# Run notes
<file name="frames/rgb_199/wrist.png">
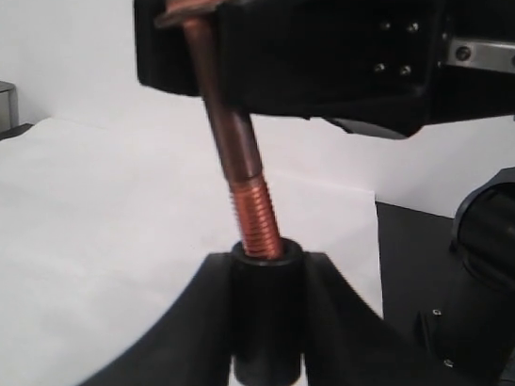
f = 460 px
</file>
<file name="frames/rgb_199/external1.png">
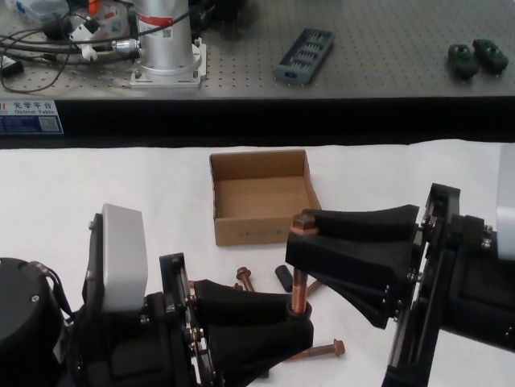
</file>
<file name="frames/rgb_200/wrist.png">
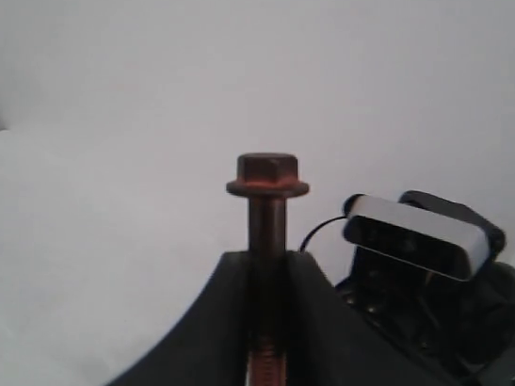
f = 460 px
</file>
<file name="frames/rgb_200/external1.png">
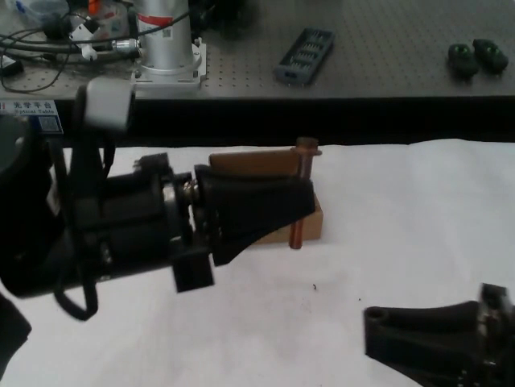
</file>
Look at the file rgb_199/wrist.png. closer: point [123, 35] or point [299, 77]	Point [299, 77].
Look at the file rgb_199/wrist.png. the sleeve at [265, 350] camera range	10.9 cm.
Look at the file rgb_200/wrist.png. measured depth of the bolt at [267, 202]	10.6 cm.
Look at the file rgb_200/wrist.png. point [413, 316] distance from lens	28.5 cm.
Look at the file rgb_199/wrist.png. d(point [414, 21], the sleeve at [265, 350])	8.9 cm.
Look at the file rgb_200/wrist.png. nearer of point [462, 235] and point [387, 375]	Point [387, 375].
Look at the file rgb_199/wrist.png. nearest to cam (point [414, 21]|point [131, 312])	Point [414, 21].
